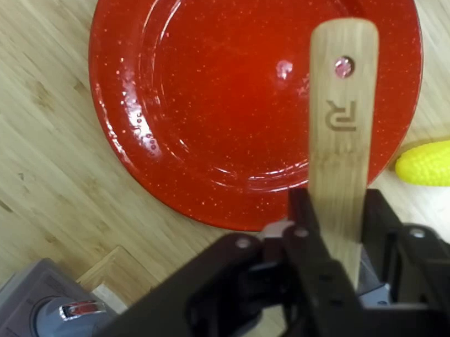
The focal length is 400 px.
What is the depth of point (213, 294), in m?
0.099
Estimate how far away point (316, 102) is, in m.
0.149
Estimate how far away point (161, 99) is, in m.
0.328
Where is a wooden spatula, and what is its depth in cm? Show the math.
Position in the image: (345, 37)
Edge pixels: (308, 149), (369, 152)
Span in pixels = √((369 − 308)² + (152 − 149)²) = 61 px
True span ≈ 2.3 cm
Distance = focal length × true span ÷ span in pixels = 400 × 2.3 ÷ 61 = 15.1 cm
